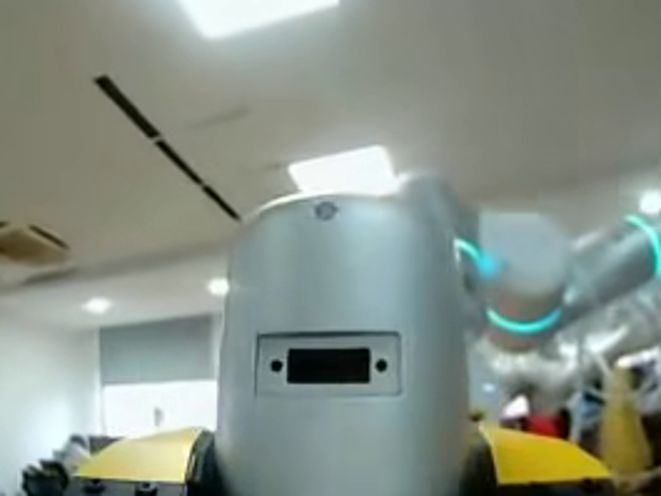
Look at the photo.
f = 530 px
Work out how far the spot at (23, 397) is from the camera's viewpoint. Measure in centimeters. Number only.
455.1
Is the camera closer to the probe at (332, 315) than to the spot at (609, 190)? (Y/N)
Y
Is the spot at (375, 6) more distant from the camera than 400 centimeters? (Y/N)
N
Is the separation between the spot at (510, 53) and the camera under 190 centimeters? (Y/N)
N
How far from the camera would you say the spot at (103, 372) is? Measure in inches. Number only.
217.8
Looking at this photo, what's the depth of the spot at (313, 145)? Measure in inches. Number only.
122.1
